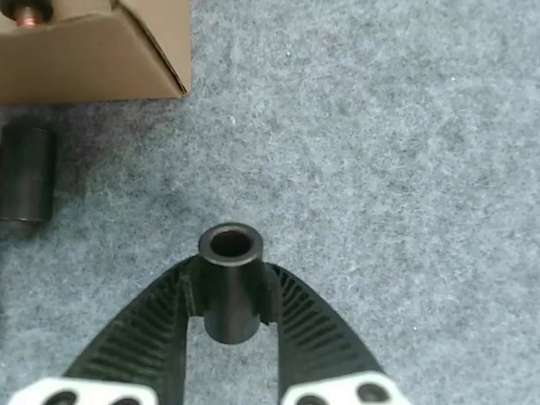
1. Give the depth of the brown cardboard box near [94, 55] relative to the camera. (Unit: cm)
11.0
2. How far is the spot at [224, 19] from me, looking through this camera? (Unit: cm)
15.7
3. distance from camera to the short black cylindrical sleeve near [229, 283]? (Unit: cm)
10.7
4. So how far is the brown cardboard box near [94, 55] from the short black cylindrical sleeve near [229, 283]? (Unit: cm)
7.6
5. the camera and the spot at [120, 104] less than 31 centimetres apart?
yes
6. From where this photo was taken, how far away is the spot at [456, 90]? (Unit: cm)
15.4
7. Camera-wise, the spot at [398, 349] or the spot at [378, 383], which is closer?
spot at [378, 383]
